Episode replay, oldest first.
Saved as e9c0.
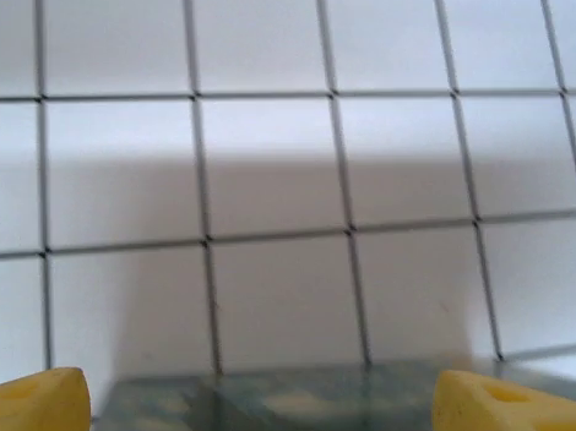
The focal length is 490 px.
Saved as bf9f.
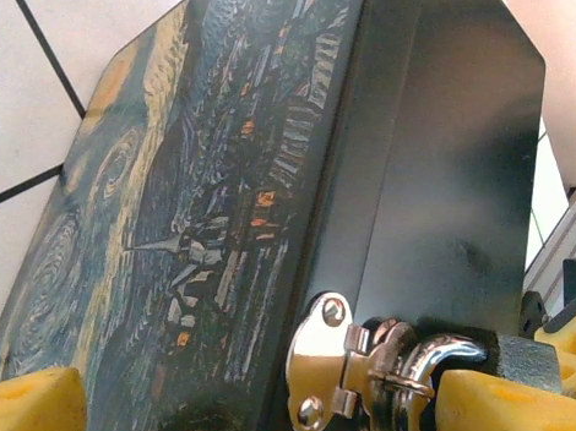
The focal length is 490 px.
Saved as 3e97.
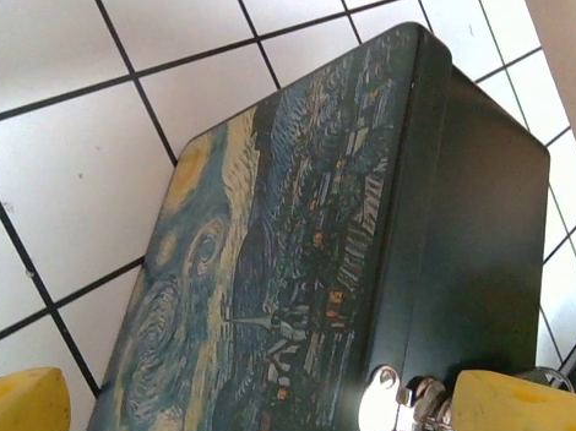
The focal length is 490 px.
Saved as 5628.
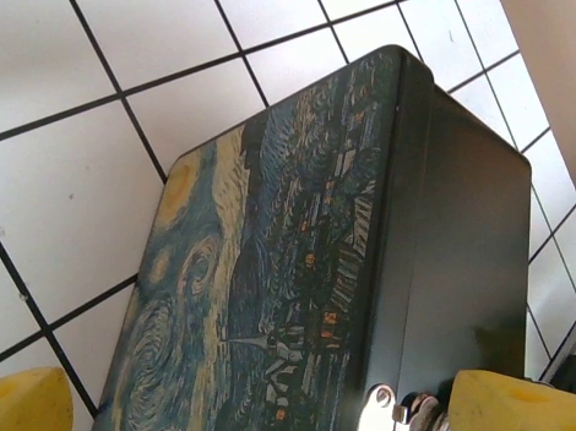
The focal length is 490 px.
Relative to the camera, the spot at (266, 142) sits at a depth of 20.6 centimeters.
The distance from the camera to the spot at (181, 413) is 18.7 centimeters.
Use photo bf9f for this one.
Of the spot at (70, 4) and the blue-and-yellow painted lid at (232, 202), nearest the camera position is the blue-and-yellow painted lid at (232, 202).
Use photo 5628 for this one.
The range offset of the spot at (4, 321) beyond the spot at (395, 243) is 9.1 centimeters.
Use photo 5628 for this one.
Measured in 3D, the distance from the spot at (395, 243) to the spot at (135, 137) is 19.9 centimeters.
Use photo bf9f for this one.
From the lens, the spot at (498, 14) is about 14.4 centimeters away.
